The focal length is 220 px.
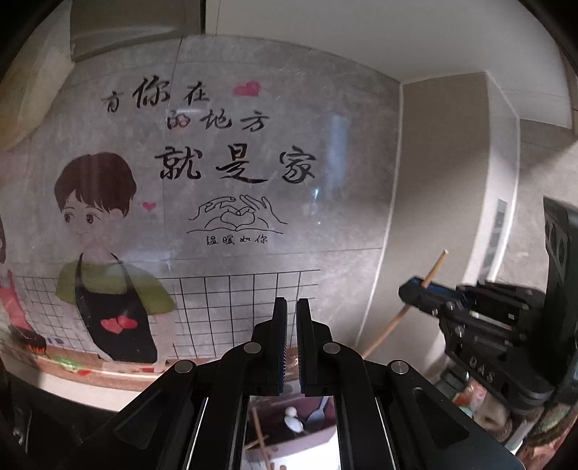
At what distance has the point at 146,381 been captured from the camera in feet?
1.163

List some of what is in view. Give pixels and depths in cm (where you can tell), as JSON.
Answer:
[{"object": "purple box", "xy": [307, 434]}, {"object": "white spoon", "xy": [293, 421], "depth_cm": 29.3}, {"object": "chopstick", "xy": [258, 430], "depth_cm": 28.3}, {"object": "blue spoon", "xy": [316, 415], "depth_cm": 35.3}]

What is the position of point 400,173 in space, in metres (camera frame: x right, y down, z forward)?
(0.212, -0.136, 0.376)

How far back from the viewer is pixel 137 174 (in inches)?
9.66

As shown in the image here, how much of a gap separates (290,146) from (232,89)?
122 millimetres

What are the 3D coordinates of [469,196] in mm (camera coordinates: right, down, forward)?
(261, -70, 240)

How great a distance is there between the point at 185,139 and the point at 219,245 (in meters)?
0.165

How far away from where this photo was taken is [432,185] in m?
0.307

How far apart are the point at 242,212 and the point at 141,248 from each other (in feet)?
0.550

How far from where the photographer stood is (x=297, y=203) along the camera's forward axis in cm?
34.1

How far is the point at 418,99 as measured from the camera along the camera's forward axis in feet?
0.966

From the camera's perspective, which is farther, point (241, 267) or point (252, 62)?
point (241, 267)

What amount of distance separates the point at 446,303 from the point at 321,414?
38.4 centimetres

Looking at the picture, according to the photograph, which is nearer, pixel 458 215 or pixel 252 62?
pixel 252 62

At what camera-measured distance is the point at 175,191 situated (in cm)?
27.5

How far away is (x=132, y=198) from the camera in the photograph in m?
0.254

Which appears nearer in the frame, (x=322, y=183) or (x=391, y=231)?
(x=322, y=183)

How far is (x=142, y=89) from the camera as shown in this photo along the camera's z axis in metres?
0.201
